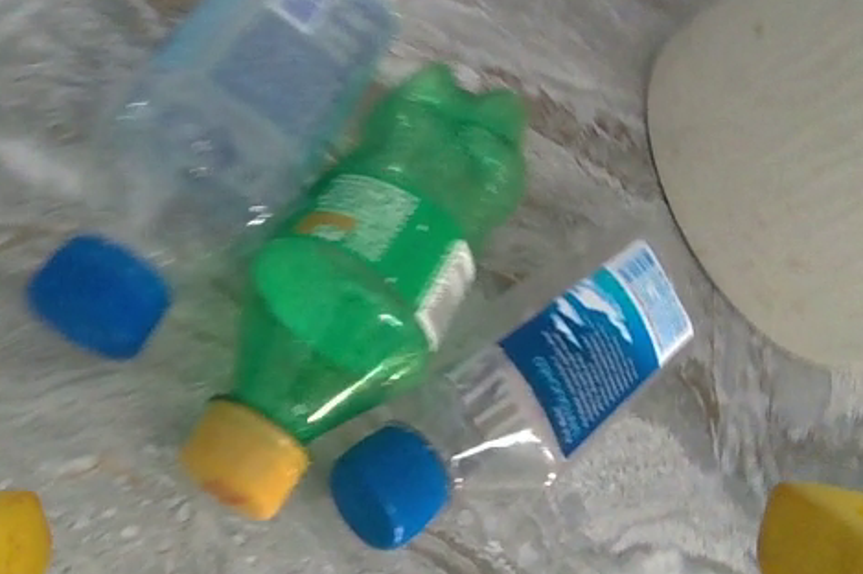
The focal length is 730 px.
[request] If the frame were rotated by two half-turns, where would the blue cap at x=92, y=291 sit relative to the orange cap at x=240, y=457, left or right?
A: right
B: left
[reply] B
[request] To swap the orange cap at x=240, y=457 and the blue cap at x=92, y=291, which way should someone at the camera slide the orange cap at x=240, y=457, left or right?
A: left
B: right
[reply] A
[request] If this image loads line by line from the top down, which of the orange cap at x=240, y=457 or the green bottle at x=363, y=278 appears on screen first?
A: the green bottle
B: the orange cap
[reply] A
